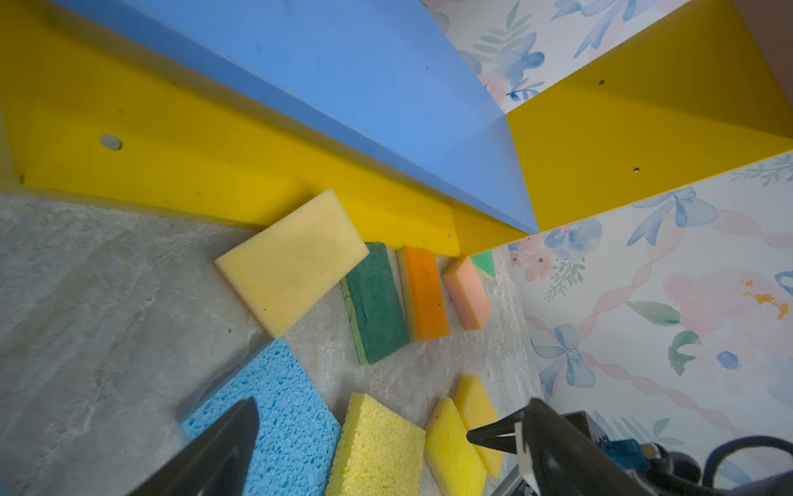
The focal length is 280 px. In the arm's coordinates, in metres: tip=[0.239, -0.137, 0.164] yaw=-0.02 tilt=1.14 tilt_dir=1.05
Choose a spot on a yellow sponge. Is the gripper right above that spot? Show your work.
Yellow sponge: pixel (378, 466)
Where the gripper would land: (220, 410)
Gap right in the image: about 0.131 m
Gap up in the image: about -0.042 m
Image right, in the arm's axes = (cos(yaw), sin(yaw)) = (cos(-0.02), sin(-0.02)) = (1.000, -0.020)
Image up, in the arm's axes = (-sin(yaw), cos(yaw)) = (0.020, 1.000)
Move = gap right * image right + gap up * image up = 0.131 * (1.000, -0.020) + (-0.042) * (0.020, 1.000) = (0.130, -0.045) m
Target = tip + move = (0.239, -0.137) + (0.130, -0.045) = (0.369, -0.182) m
Distance to move = sqrt(0.130^2 + (-0.045)^2) = 0.138 m
Lined up (within 0.02 m)? 0.138 >= 0.02, so no
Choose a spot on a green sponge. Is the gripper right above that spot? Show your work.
Green sponge: pixel (378, 326)
Where the gripper would land: (220, 410)
Gap right in the image: about 0.133 m
Gap up in the image: about 0.072 m
Image right, in the arm's axes = (cos(yaw), sin(yaw)) = (cos(-0.02), sin(-0.02)) = (1.000, -0.020)
Image up, in the arm's axes = (-sin(yaw), cos(yaw)) = (0.020, 1.000)
Move = gap right * image right + gap up * image up = 0.133 * (1.000, -0.020) + 0.072 * (0.020, 1.000) = (0.134, 0.069) m
Target = tip + move = (0.239, -0.137) + (0.134, 0.069) = (0.373, -0.068) m
Distance to move = sqrt(0.134^2 + 0.069^2) = 0.151 m
Lined up (within 0.02 m)? 0.151 >= 0.02, so no
